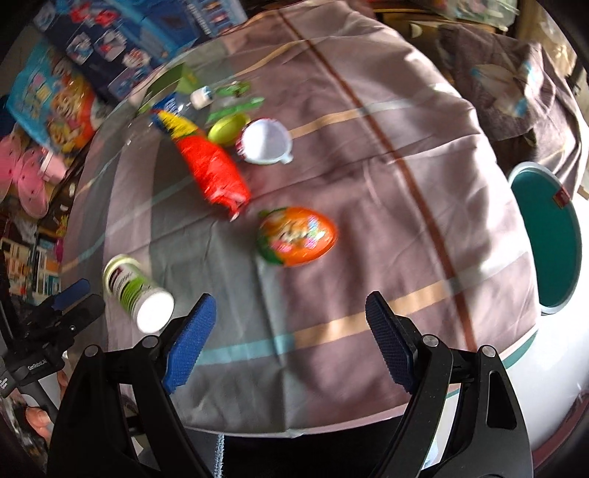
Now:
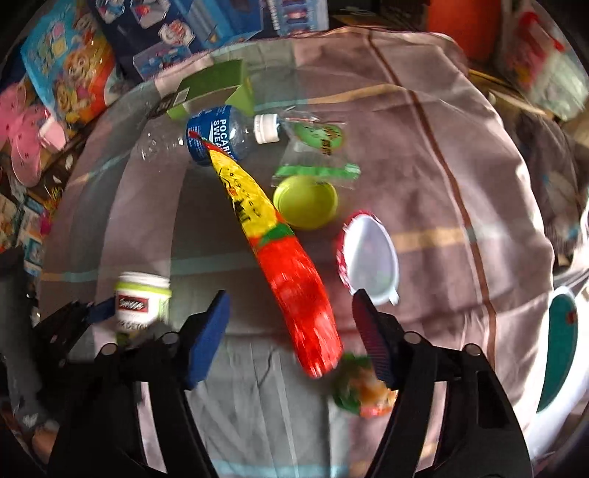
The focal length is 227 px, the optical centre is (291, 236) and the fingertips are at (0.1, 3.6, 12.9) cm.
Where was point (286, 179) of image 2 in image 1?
[216, 122]
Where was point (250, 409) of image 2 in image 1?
[201, 278]
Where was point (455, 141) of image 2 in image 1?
[345, 58]
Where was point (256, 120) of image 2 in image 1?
[193, 94]
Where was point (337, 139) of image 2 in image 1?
[246, 87]
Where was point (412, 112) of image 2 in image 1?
[309, 54]
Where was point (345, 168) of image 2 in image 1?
[252, 101]
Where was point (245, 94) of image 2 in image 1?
[187, 83]
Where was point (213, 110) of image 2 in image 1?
[166, 97]
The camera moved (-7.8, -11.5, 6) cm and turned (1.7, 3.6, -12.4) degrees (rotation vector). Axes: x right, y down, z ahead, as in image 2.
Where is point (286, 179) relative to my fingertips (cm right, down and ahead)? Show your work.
Same point in image 1: (216, 122)
Lens distortion: too large to triangulate
Depth by eye ≈ 20.2 cm
Right of the camera = (x - centre x) * depth / focal length = (286 - 291) * 20.2 / 227 = -0.4 cm
Down from the camera = (y - centre y) * depth / focal length = (179 - 236) * 20.2 / 227 = -5.1 cm
From the fingertips = (right, down, depth) - fingertips = (-0.4, -5.1, 20.2) - (0.1, 3.6, 12.9) = (-0.5, -8.7, 7.3) cm
Between the fingers? no
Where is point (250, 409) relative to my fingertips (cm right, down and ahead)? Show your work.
Same point in image 1: (201, 278)
Lens distortion: too large to triangulate
Depth by eye ≈ 14.5 cm
Right of the camera ≈ -3.3 cm
Down from the camera ≈ 14.3 cm
From the fingertips = (right, down, depth) - fingertips = (-3.3, 14.3, 14.5) - (0.1, 3.6, 12.9) = (-3.4, 10.7, 1.6) cm
Between the fingers? no
